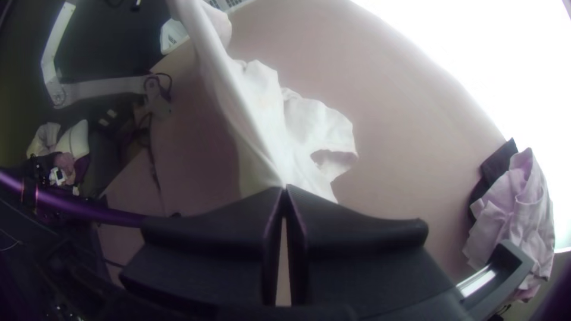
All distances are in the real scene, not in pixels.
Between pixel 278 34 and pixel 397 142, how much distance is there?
1.391 ft

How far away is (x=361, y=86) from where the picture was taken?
40.7 cm

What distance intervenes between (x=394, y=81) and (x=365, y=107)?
3.99 inches

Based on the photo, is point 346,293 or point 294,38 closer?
point 346,293

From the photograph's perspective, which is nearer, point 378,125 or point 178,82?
point 378,125

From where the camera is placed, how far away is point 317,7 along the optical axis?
554 millimetres

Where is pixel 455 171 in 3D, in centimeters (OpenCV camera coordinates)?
(32.9, 6.8, 29.0)

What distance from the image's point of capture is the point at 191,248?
0.037 meters

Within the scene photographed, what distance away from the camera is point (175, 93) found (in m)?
0.539

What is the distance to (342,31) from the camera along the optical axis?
0.484m

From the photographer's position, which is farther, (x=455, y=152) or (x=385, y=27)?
(x=385, y=27)

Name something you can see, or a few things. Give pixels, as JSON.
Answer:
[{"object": "shirt", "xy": [256, 118]}]

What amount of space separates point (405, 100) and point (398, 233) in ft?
1.364

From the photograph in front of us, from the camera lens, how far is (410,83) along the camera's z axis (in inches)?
15.08

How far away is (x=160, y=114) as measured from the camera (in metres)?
0.500

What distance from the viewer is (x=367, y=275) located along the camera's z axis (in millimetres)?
32

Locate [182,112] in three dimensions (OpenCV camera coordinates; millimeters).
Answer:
(-277, -64, 497)

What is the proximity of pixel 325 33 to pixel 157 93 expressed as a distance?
0.478 meters
